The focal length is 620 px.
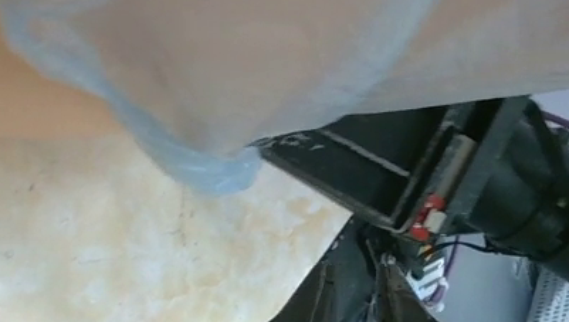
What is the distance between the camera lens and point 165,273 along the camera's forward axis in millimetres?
314

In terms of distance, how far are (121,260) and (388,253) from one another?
0.831 feet

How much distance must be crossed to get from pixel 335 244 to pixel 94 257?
20.8cm

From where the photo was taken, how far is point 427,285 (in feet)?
1.843

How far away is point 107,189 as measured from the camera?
294 mm

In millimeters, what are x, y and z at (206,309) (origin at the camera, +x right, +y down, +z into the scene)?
(-41, 81, 334)

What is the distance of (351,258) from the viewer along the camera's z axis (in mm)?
462

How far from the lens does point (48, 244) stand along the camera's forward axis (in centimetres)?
26.5

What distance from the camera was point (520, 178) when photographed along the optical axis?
0.266 m

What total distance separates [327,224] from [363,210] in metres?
0.182

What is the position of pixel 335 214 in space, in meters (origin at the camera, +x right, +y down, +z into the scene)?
(0.039, 0.041, 0.457)

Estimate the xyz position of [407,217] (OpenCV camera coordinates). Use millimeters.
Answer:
(53, 24, 255)

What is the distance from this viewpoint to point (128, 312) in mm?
292

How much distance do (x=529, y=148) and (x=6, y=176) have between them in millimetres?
219

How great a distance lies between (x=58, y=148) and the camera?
277mm

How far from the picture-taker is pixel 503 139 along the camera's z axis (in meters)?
0.255
